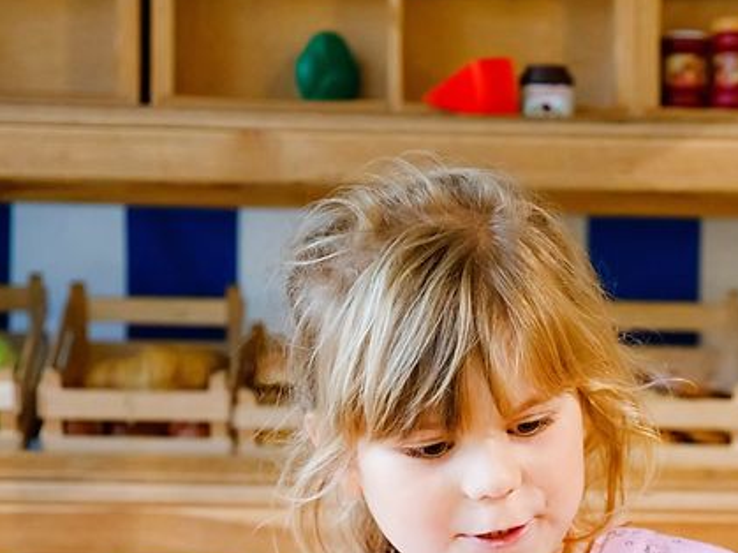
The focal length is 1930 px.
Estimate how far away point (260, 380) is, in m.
2.313
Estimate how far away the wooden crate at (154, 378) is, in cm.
234.2
